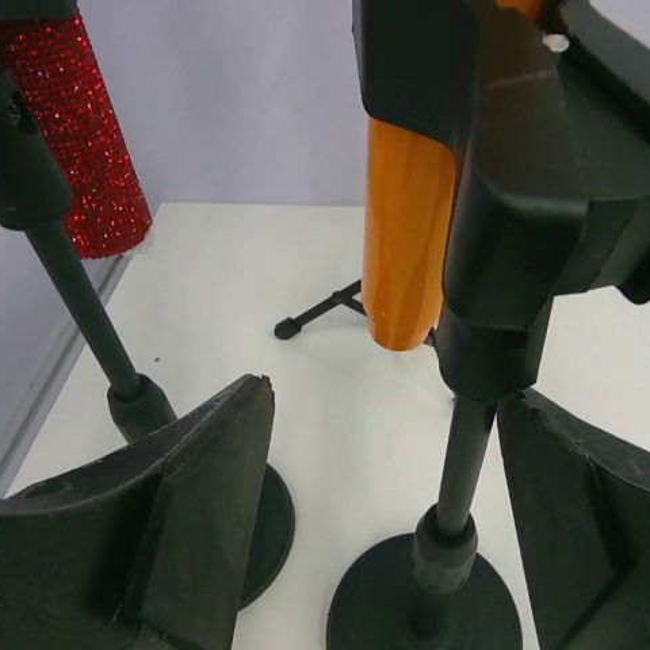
Q1. Hey, can you tell whether the gripper is left or right of the microphone at pixel 48,54 in this picture?
A1. right

Q2. Could the fingertips reach the round-base stand at pixel 373,603 only by traveling more than 17 in in a straight line?
A2. no

Q3. Seen from the camera, does the round-base stand at pixel 373,603 have to move closer or farther to get over to the microphone at pixel 48,54?
A3. closer

Q4. Down or up in the picture: which way must the round-base stand at pixel 373,603 go to end up at the microphone at pixel 48,54?
A4. up

